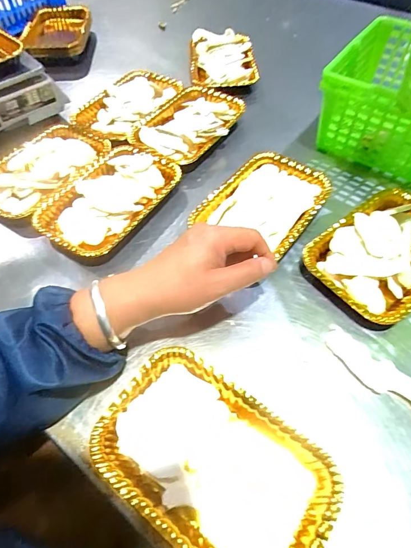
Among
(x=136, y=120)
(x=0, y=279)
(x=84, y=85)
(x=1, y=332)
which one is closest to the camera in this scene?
(x=1, y=332)

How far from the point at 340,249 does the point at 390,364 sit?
131 mm

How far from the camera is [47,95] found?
0.516 m

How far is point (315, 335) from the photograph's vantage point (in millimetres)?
372

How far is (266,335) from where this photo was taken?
14.65 inches

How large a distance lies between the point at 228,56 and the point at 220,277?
21.96 inches

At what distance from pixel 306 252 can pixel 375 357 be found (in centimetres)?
13.2

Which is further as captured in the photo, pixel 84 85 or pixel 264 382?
pixel 84 85

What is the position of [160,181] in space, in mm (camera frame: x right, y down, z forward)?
(-61, -127, 476)

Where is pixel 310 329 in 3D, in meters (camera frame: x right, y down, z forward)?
(0.110, 0.058, 0.377)

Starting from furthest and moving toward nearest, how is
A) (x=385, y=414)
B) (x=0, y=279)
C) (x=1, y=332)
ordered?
(x=0, y=279)
(x=385, y=414)
(x=1, y=332)

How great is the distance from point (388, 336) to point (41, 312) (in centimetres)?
33.5

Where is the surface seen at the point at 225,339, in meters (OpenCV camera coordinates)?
(0.021, 0.067, 0.369)

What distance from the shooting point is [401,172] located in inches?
19.38

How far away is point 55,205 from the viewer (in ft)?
1.467

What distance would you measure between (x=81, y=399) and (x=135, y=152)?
335 mm

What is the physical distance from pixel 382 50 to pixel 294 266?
0.425 m

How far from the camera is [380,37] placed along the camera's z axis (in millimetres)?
545

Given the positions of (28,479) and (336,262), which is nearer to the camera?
(28,479)

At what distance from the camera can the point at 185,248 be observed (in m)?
0.302

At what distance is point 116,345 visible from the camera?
1.045ft

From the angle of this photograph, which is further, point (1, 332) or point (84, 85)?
point (84, 85)

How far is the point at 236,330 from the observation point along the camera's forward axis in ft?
1.230
